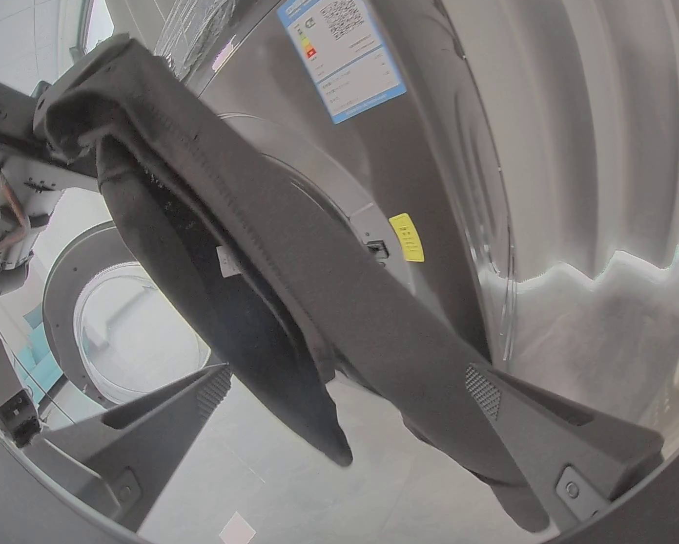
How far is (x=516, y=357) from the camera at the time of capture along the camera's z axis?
51.3cm

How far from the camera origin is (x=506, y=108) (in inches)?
15.27

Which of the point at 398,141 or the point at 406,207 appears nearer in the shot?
the point at 398,141

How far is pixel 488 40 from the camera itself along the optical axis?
31.7cm

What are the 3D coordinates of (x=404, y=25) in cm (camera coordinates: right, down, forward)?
(4.6, -17.3, 12.6)

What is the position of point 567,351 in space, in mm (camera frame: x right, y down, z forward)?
(511, 197, 445)

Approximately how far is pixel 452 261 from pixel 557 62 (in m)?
0.50

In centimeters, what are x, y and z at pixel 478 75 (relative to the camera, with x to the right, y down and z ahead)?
(27.0, -37.3, 35.9)

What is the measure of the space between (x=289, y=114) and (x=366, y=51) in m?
0.09

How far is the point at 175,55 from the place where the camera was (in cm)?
20.2

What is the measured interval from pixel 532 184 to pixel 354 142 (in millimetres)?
523

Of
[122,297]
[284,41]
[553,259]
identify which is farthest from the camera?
[553,259]

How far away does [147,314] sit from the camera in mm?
430

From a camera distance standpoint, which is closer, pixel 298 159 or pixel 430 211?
pixel 430 211

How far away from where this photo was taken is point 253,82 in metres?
0.19

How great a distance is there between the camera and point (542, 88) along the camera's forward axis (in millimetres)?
351

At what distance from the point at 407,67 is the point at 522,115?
18.29 inches

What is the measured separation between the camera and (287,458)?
0.59 meters

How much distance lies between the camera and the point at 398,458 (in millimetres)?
484

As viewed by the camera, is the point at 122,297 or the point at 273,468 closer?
the point at 122,297

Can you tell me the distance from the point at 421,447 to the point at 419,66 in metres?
0.64

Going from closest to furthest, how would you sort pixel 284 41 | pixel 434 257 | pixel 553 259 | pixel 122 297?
pixel 284 41, pixel 434 257, pixel 122 297, pixel 553 259

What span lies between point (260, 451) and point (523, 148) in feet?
3.34
